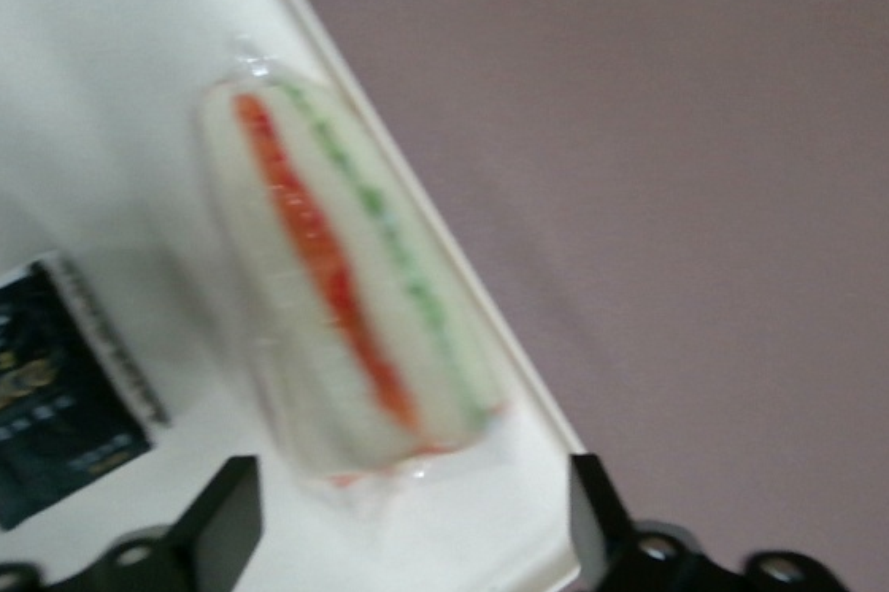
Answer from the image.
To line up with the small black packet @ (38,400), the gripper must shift left.
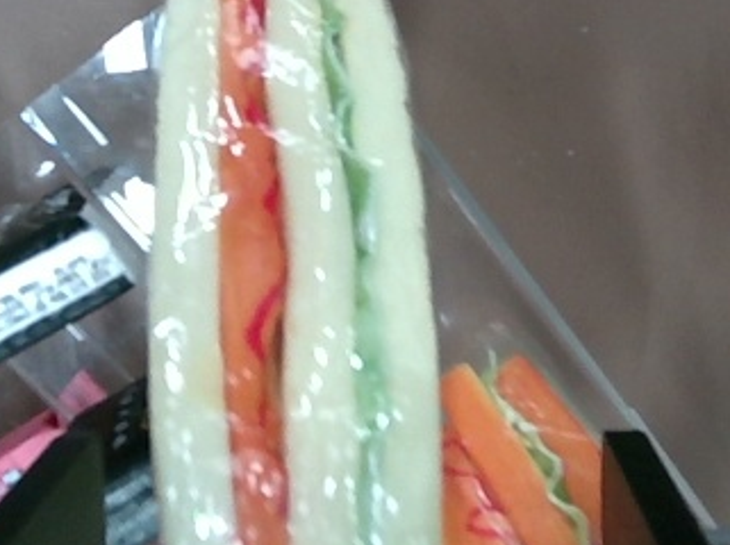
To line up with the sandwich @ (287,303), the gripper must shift left.
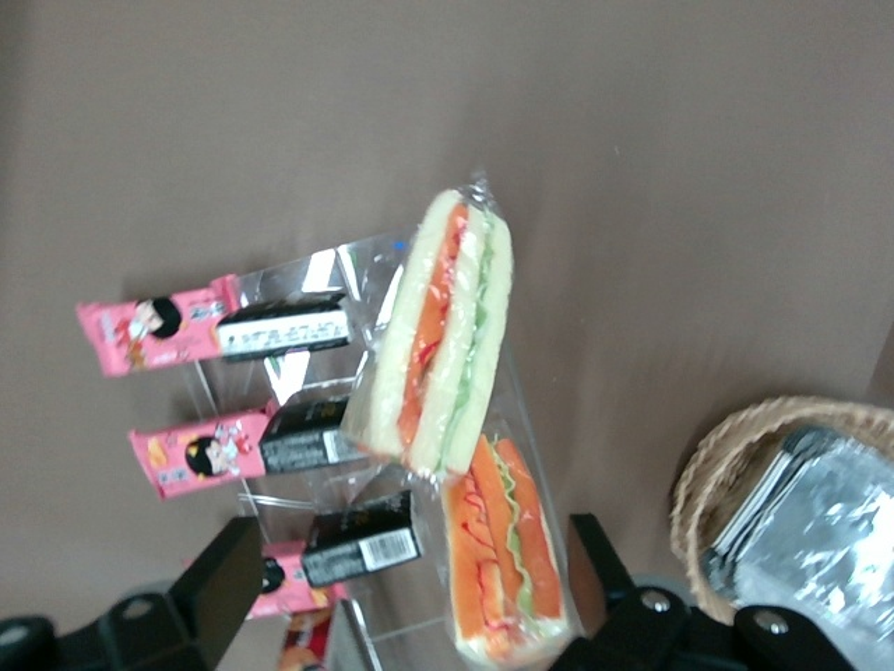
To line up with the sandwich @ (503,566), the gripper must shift right.
